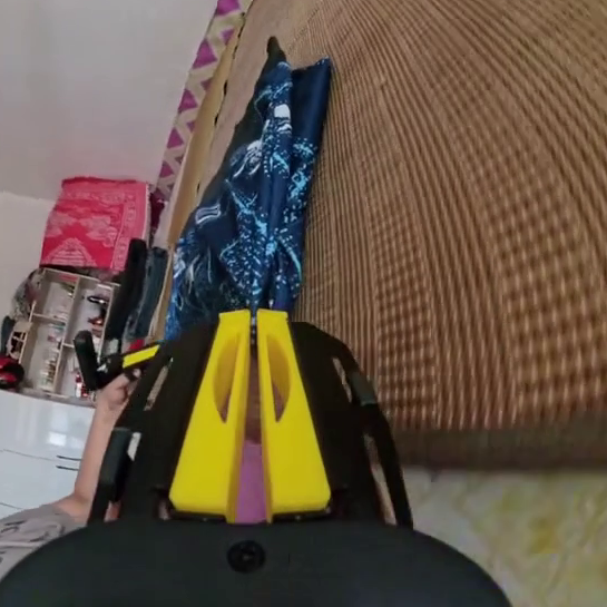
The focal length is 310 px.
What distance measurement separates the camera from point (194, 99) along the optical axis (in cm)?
248.8

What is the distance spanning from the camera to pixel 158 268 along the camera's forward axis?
55.10 inches

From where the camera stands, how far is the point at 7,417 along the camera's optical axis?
211.0cm

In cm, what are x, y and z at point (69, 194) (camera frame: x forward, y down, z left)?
(318.4, -146.4, 296.9)

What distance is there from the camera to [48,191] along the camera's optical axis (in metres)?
3.384

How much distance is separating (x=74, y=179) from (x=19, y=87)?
5.007 feet

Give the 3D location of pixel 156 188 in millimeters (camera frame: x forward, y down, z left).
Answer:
(3702, -1552, 1911)

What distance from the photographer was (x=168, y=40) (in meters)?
1.892

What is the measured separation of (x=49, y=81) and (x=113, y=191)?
5.403 feet

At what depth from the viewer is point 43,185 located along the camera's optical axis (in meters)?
3.269

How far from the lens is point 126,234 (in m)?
3.384

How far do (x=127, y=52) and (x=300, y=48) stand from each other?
2.611m

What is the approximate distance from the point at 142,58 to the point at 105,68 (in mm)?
386

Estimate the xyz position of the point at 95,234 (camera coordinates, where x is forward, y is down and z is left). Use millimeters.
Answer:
(3255, -885, 2536)

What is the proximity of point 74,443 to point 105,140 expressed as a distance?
11.084ft

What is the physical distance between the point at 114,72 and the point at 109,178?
5.429 ft

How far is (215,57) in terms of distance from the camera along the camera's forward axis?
6.802 ft

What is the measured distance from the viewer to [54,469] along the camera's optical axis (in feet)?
7.402
